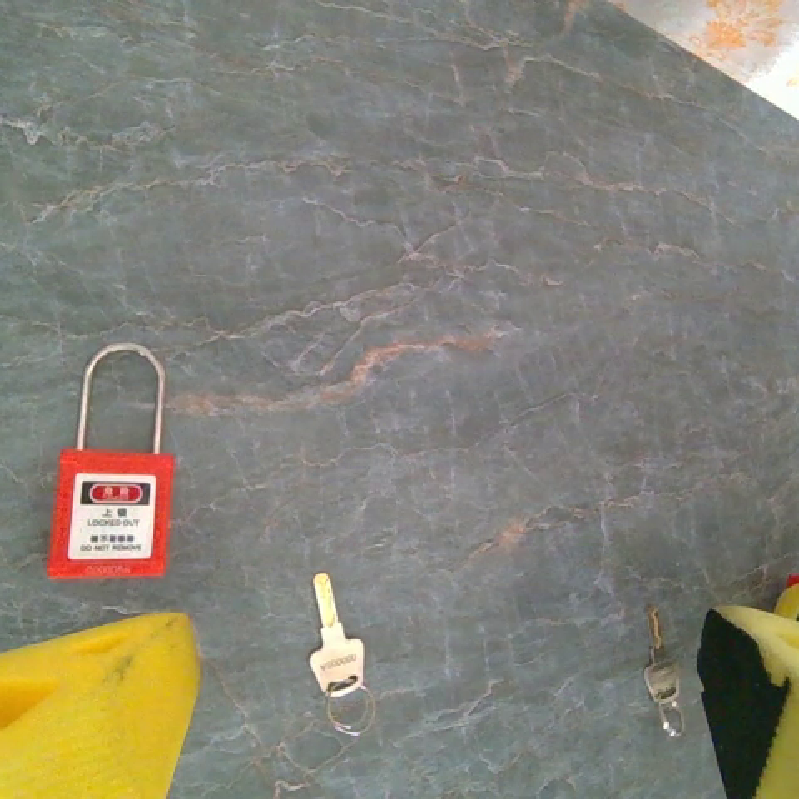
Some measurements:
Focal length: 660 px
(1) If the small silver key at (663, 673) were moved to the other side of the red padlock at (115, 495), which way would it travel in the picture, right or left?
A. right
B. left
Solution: B
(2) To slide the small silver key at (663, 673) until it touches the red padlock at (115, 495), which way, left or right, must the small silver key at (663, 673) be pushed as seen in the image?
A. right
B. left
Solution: B
